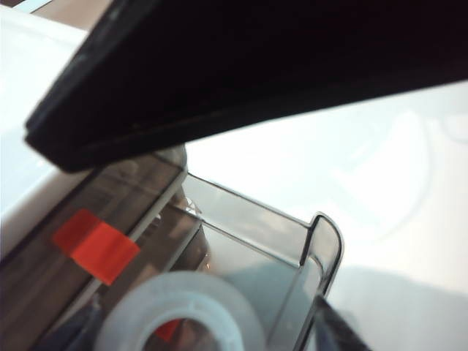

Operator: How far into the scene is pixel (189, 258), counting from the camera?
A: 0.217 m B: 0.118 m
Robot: A: 0.217 m
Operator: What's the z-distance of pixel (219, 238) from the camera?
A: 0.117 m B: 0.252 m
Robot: B: 0.252 m
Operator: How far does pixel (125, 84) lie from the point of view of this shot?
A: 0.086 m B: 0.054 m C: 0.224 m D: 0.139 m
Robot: B: 0.054 m
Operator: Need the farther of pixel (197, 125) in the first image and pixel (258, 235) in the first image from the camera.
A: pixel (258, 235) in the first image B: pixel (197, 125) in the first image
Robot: A: pixel (258, 235) in the first image
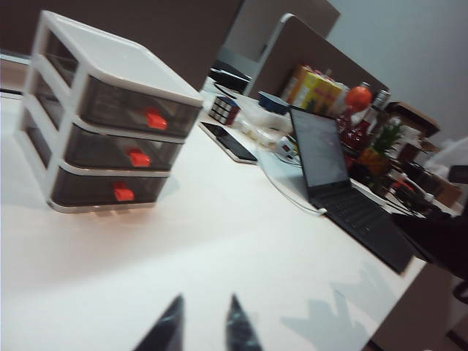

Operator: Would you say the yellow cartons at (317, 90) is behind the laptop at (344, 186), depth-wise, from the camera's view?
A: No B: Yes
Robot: B: Yes
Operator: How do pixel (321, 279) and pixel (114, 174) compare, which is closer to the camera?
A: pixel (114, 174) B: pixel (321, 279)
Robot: A: pixel (114, 174)
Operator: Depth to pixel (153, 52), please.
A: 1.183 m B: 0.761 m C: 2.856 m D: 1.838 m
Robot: B: 0.761 m
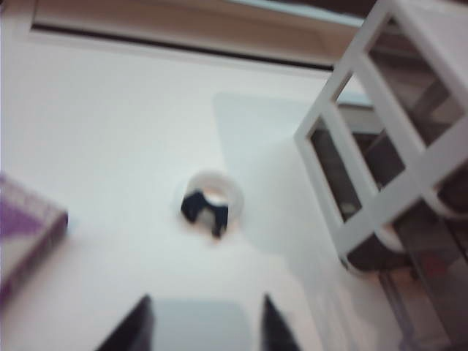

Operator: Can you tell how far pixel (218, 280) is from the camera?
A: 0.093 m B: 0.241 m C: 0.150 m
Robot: B: 0.241 m
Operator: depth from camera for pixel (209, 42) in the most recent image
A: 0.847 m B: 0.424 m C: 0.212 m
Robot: B: 0.424 m
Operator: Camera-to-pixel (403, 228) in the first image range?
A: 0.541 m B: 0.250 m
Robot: B: 0.250 m
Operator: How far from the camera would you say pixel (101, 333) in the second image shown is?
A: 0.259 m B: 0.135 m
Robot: A: 0.259 m
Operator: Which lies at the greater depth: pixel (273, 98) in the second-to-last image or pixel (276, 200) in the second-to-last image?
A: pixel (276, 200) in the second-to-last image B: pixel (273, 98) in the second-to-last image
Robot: B: pixel (273, 98) in the second-to-last image
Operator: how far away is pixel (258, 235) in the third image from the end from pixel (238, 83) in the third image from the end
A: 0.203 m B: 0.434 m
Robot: A: 0.203 m
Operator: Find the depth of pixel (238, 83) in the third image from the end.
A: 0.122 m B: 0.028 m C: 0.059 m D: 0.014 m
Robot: C: 0.059 m
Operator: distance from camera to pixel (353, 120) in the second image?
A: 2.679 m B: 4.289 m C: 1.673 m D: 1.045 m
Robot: D: 1.045 m
